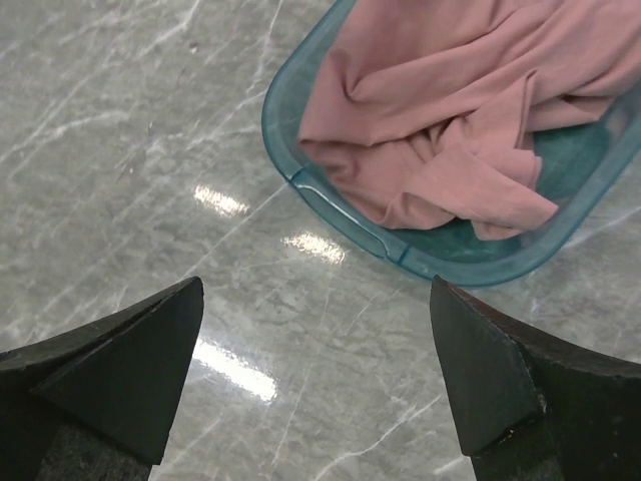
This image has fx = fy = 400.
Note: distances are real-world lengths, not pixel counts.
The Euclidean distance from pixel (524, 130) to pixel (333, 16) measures 182 mm.
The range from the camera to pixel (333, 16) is 327 mm.
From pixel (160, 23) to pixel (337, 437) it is 499 mm.
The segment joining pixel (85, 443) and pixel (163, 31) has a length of 510 mm.
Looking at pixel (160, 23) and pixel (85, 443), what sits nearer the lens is pixel (85, 443).
